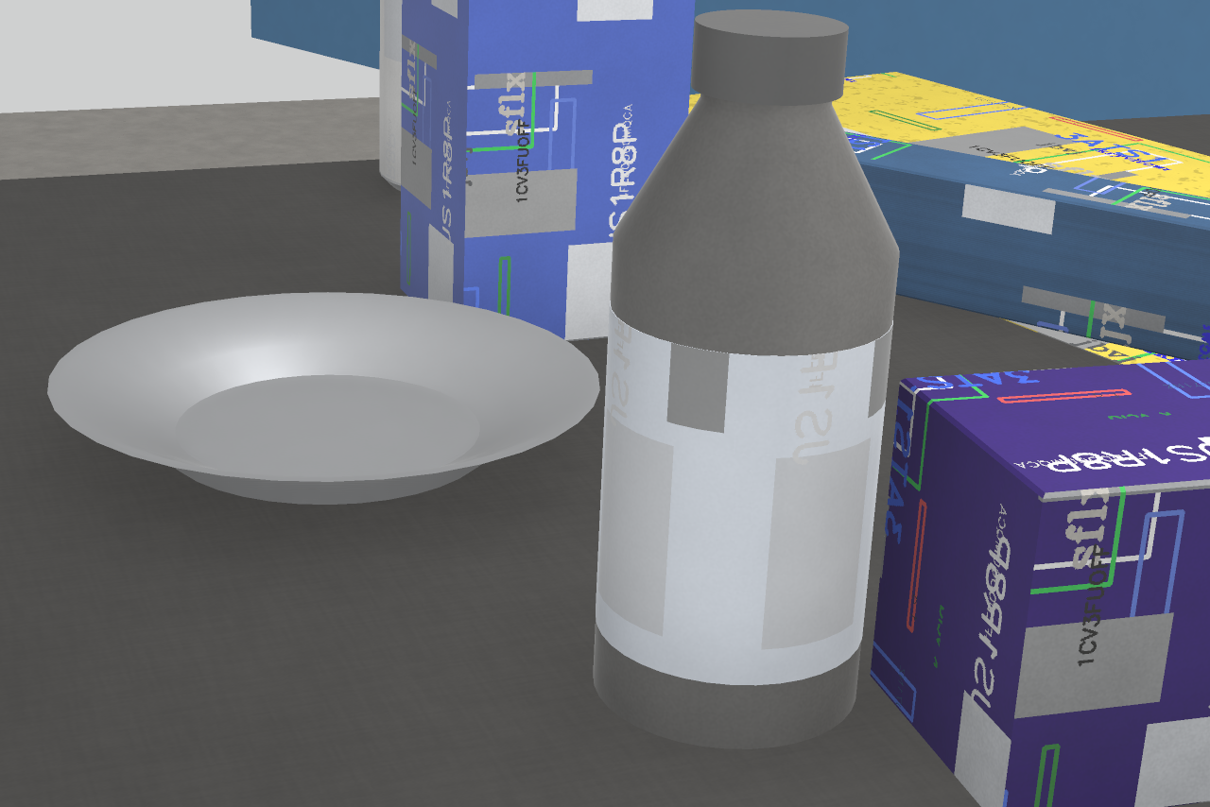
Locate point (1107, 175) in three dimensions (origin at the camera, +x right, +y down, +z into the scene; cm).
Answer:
(22.5, -10.2, 89.4)

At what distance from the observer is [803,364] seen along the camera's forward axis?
1.263 ft

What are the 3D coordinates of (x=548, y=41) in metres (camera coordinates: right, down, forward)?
(-0.017, -0.111, 0.611)

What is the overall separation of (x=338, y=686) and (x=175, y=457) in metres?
0.112

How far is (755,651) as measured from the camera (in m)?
0.406

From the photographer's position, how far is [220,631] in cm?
45.2

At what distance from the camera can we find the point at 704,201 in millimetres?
383

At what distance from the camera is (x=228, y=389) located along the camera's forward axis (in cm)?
58.5

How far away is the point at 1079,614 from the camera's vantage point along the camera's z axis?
0.375 meters

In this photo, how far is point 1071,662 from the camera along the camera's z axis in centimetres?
37.9

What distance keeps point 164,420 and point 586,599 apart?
149 millimetres

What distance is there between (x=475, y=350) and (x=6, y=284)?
18.5 centimetres

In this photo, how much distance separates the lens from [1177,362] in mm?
436

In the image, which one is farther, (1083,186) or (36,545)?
(1083,186)

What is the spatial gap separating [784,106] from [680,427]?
2.57 inches

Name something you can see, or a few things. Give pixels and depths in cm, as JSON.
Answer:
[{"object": "bottle", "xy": [745, 402], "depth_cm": 38.6}]

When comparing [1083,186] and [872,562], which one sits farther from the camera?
[1083,186]

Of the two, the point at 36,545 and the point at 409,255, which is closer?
the point at 36,545
